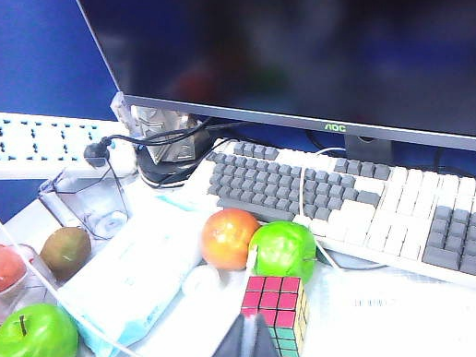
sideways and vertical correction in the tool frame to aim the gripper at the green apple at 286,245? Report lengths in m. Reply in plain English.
The sideways and vertical offset from the gripper's axis to the green apple at 286,245 is 0.001m to the right and 0.243m down.
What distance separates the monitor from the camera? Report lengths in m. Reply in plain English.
As far as I can tell, the monitor is 0.344m from the camera.
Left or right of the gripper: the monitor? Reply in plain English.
The lateral correction needed for the monitor is to the right.
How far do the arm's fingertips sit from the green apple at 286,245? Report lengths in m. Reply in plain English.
The gap between the jaw tips and the green apple at 286,245 is about 0.372m.
